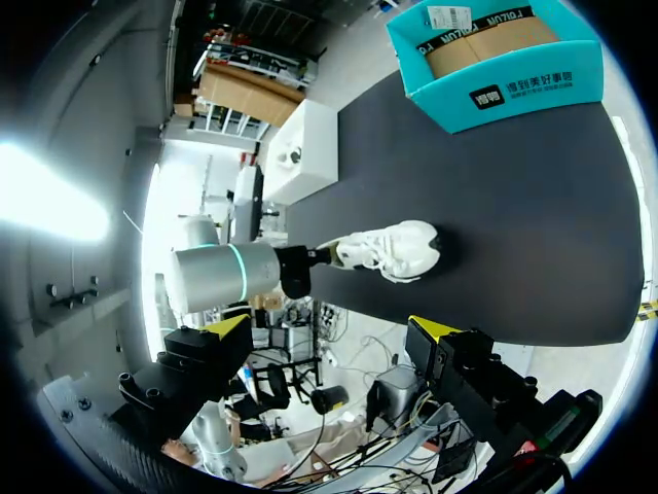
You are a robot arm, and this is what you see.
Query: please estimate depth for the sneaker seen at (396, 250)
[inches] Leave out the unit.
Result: 15
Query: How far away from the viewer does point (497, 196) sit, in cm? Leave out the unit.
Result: 30
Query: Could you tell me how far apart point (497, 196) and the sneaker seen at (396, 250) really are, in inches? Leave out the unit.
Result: 9
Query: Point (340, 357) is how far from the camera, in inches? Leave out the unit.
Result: 71
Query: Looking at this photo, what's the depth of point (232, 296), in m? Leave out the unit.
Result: 0.30
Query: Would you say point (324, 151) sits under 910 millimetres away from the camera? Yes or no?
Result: yes
